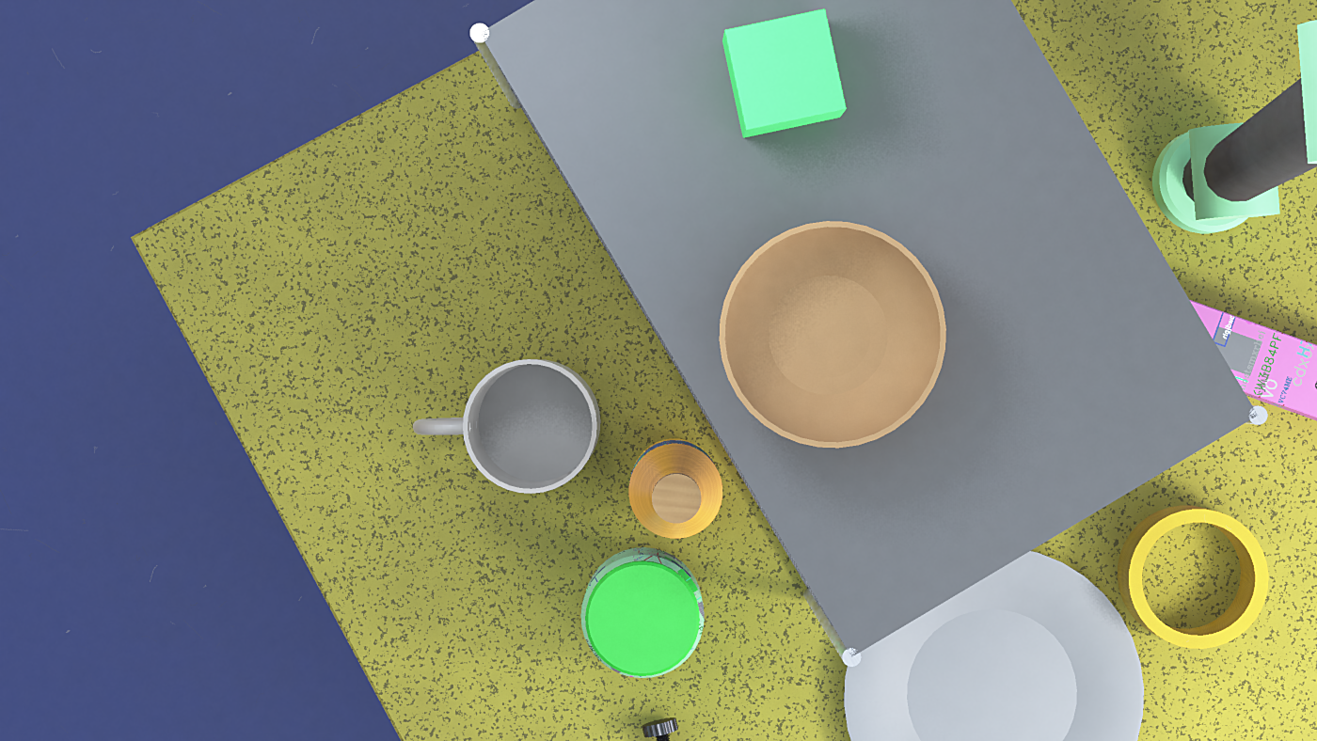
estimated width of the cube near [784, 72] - 0.06m
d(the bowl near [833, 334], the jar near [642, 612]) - 0.38m
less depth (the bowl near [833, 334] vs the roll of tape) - the bowl
